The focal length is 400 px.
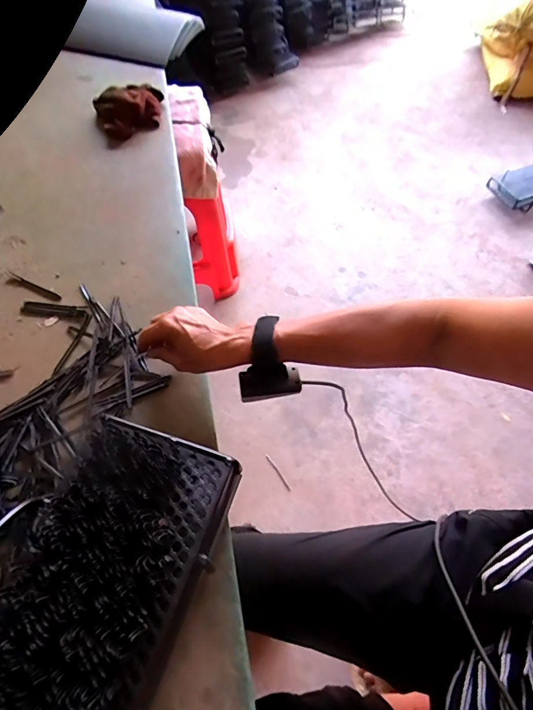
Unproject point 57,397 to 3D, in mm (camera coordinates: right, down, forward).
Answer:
(-253, 51, 486)

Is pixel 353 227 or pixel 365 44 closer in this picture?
pixel 353 227

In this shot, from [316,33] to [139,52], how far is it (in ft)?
3.676

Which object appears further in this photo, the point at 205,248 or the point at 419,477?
the point at 205,248

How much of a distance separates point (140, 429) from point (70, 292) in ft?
0.954

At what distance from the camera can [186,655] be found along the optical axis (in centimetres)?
37.0

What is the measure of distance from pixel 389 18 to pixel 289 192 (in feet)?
3.687

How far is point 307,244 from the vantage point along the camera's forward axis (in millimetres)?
1360

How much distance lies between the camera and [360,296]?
3.937 ft

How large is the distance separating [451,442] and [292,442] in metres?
0.421

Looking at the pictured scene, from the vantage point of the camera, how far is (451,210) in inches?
56.94

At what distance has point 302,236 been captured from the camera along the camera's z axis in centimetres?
137.0

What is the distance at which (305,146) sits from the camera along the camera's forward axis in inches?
62.65

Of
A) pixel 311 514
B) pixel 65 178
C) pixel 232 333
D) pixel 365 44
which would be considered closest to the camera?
pixel 232 333

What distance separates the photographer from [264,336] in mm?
425

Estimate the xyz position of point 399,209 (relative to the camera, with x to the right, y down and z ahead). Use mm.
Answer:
(471, -516, 1424)

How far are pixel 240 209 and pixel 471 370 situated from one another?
4.094 feet

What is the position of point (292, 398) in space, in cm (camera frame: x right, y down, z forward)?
(7.3, 11.9, 111.2)

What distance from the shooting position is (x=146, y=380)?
0.505 meters

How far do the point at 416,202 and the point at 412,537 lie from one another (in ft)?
4.283

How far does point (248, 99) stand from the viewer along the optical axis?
165.4 centimetres

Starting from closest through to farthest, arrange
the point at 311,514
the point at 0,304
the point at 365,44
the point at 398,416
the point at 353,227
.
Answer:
the point at 0,304 < the point at 311,514 < the point at 398,416 < the point at 353,227 < the point at 365,44
